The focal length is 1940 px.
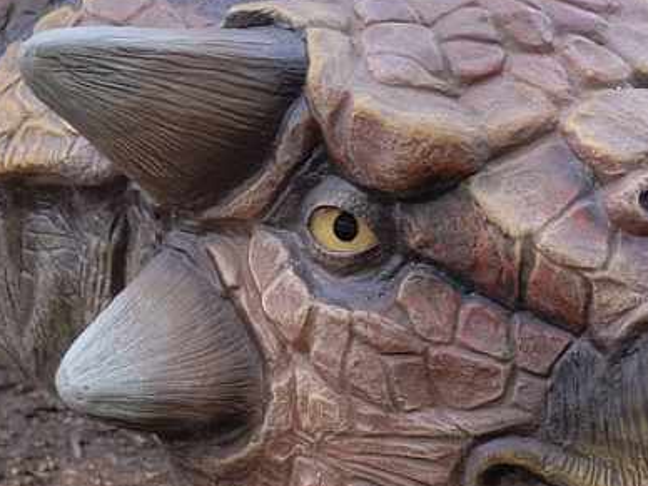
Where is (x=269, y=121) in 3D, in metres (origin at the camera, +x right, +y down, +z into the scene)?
(-0.06, -0.12, 1.98)

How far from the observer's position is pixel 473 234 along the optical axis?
6.15 ft

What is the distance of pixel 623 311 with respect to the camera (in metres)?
1.80

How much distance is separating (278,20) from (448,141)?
265 millimetres

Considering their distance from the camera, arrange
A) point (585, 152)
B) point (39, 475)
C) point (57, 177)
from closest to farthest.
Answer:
point (585, 152), point (57, 177), point (39, 475)

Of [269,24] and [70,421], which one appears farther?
[70,421]

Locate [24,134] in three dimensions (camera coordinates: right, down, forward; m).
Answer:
(-0.35, -0.13, 2.30)

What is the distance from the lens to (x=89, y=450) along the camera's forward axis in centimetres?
394

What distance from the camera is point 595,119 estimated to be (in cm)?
187

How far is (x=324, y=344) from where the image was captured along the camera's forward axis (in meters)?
1.94

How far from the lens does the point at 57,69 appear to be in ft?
6.55

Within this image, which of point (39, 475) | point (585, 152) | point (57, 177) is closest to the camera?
point (585, 152)

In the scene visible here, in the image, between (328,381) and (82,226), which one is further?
(82,226)

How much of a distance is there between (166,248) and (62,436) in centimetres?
193

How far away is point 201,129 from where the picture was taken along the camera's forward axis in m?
1.97

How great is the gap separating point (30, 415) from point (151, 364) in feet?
6.98

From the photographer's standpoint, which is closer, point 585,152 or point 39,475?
point 585,152

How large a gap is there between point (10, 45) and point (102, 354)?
556 millimetres

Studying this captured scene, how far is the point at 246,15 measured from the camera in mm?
2062

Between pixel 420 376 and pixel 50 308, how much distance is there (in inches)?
27.6

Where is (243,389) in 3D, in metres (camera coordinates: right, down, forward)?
(-0.08, 0.15, 2.01)

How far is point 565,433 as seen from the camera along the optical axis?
1862 millimetres

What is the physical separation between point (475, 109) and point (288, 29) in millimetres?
232
